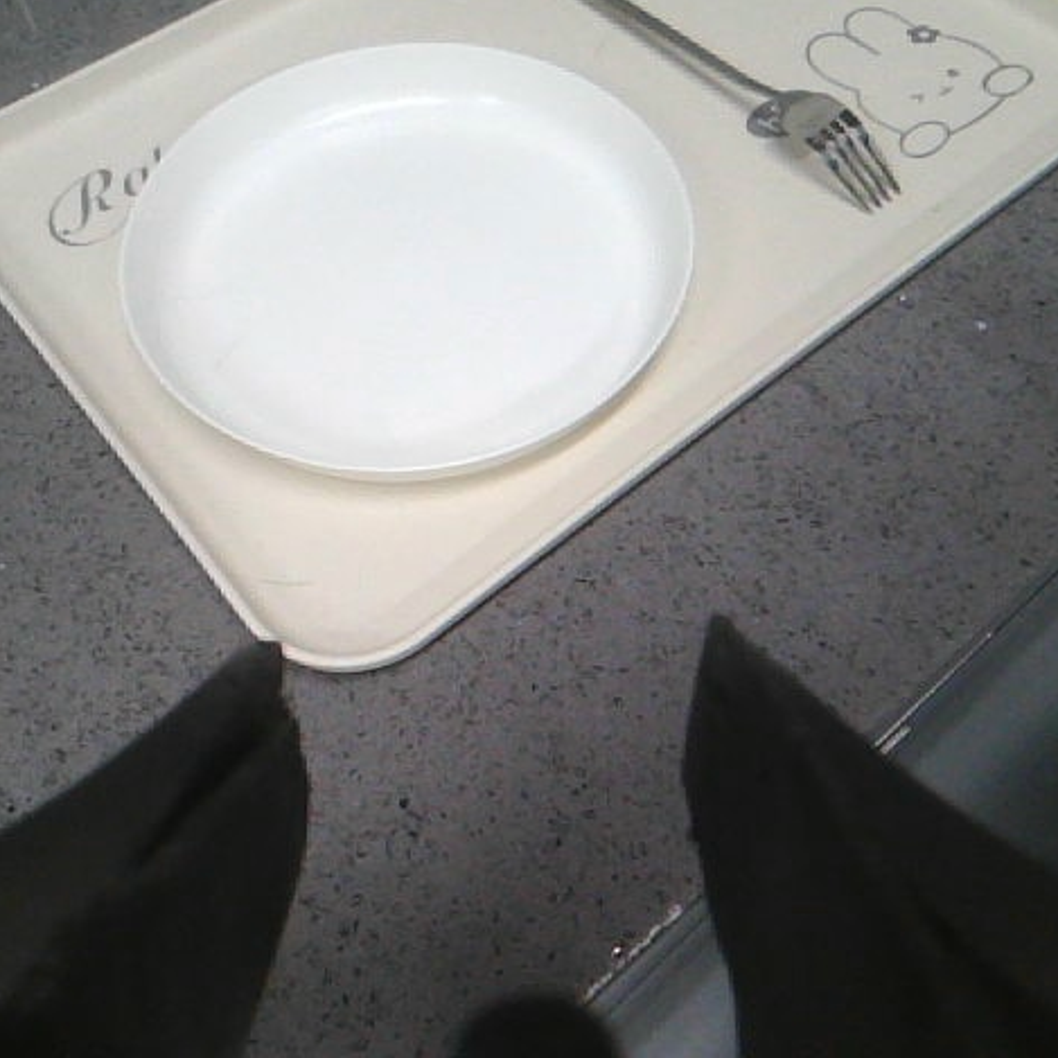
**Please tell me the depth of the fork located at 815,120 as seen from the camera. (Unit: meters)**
0.393

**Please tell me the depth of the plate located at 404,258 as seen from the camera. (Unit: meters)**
0.374

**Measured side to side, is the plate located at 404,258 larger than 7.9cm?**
Yes

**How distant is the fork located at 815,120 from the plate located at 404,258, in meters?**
0.154

